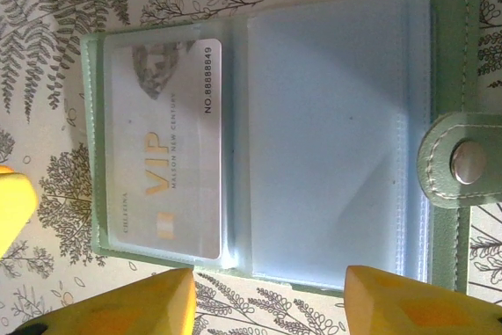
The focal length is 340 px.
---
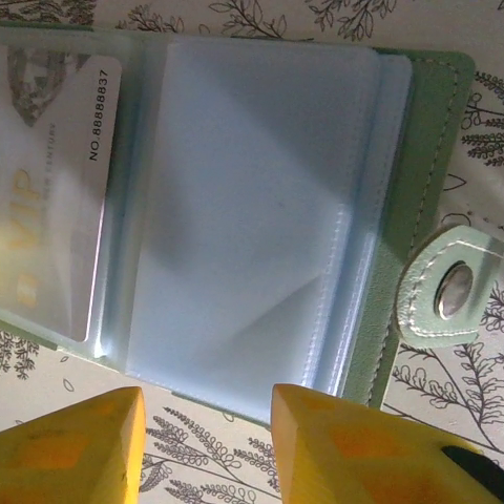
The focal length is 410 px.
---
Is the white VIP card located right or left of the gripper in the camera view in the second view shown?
left
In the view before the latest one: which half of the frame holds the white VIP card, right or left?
left
